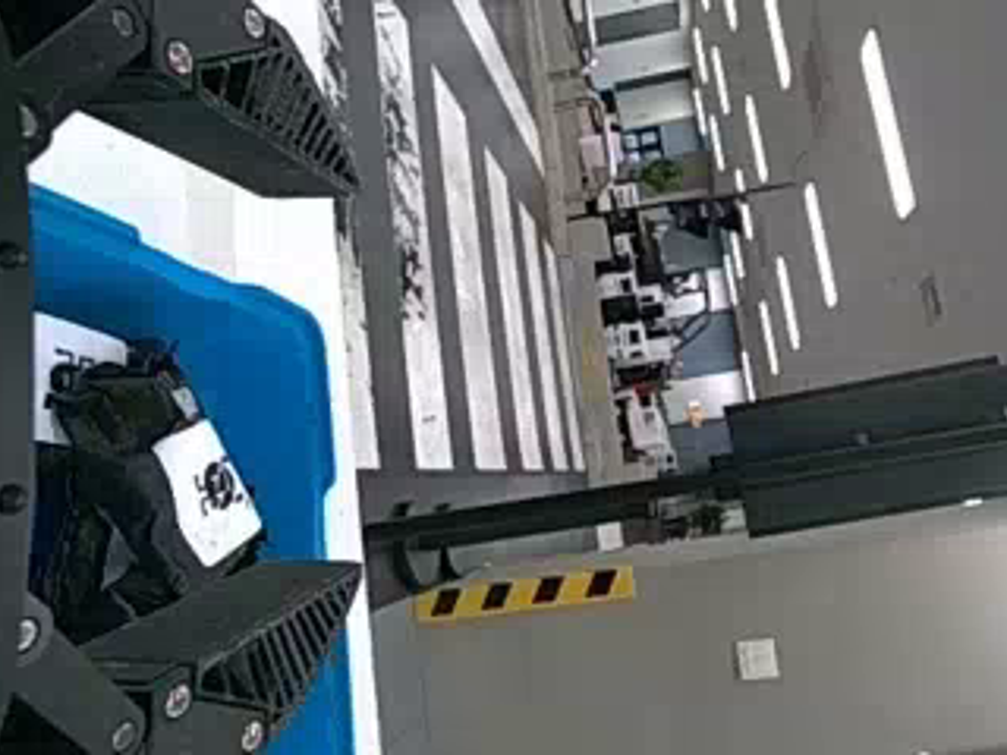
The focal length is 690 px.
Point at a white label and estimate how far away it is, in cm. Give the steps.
Position in the image: (212, 501)
Endpoints: (176, 436), (232, 549)
Apparent size = sqrt((232 - 176)^2 + (549 - 436)^2) = 126 px
Physical size: about 6.5 cm
Distance = focal length * physical size / apparent size = 690 * 6.5 / 126 = 35.6 cm
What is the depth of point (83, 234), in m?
0.297
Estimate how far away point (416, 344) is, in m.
2.889
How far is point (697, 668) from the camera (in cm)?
228.6
